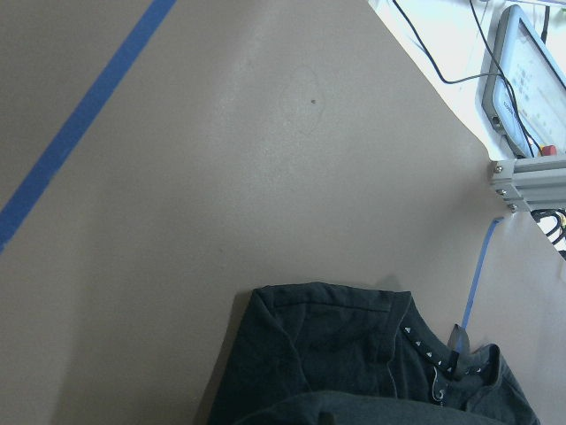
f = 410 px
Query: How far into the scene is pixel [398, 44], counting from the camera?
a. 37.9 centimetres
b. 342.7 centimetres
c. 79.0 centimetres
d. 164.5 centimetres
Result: a. 37.9 centimetres
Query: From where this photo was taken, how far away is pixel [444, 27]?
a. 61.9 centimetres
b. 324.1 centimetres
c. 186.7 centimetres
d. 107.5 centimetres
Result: a. 61.9 centimetres
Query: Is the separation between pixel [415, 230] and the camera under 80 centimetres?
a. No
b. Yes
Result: b. Yes
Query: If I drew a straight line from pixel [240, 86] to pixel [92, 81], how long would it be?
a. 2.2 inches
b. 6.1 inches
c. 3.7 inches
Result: c. 3.7 inches
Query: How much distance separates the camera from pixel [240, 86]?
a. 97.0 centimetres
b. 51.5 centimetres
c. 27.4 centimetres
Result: c. 27.4 centimetres
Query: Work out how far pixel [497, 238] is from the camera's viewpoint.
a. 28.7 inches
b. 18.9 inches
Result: b. 18.9 inches
